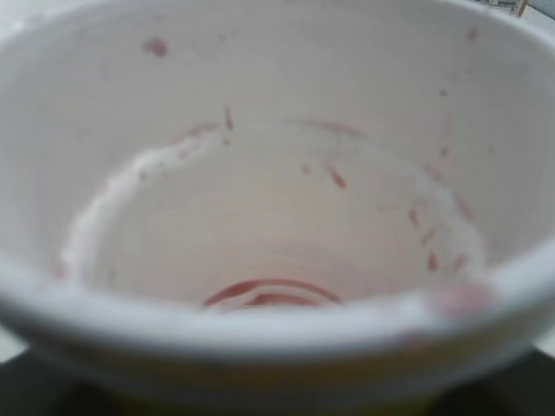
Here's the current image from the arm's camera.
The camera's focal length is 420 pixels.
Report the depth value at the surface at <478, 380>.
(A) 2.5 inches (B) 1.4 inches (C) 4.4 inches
(A)
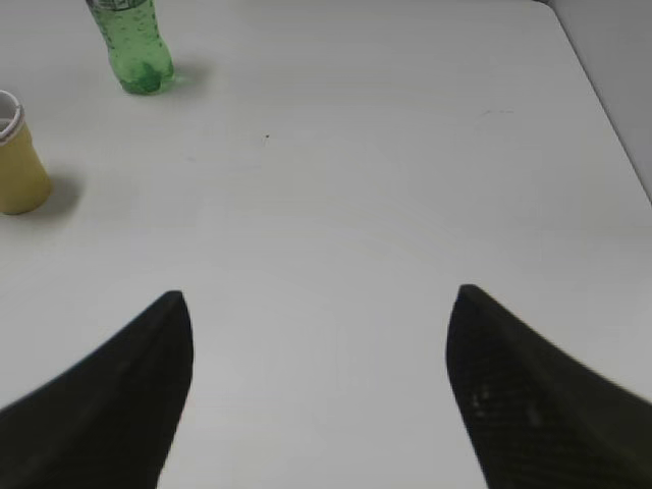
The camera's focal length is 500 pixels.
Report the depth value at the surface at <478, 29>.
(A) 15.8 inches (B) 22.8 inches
(B)
